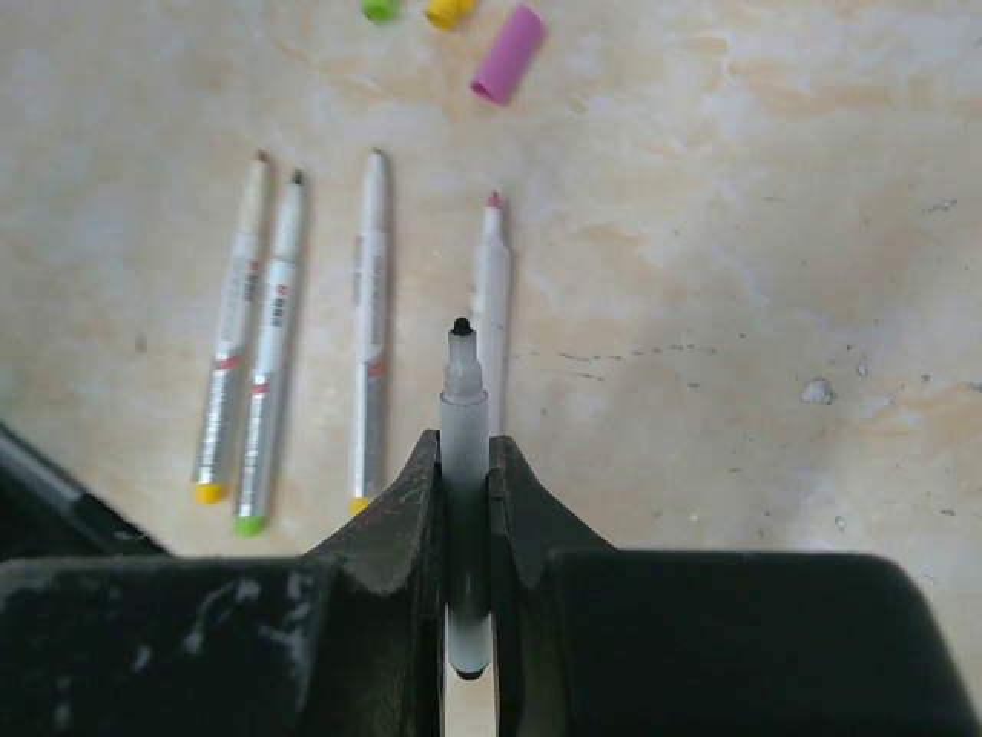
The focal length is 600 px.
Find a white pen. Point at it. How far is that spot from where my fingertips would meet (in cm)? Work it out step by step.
Where the fingertips would meet: at (475, 455), depth: about 14.9 cm
White pen: at (270, 361), depth: about 21.5 cm
Ahead = object depth - fingertip depth = 21.5 - 14.9 = 6.6 cm
Right of the fingertips: about -7.5 cm
Down from the fingertips: about -2.4 cm
Total distance = sqrt(ahead^2 + right^2 + down^2) = sqrt(6.6^2 + (-7.5)^2 + (-2.4)^2) = 10.3 cm
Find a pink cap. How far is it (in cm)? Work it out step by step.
Location: (510, 54)
Edge pixels: (492, 45), (527, 64)
Size in pixels = sqrt((527 - 492)^2 + (64 - 45)^2) = 40 px
Real size: about 1.3 cm
Depth = focal length * real size / size in pixels = 600 * 1.3 / 40 = 19.5 cm
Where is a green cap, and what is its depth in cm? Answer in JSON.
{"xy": [247, 525], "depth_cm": 21.3}
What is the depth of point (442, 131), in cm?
21.4
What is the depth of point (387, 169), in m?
0.218
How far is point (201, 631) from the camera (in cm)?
3.2
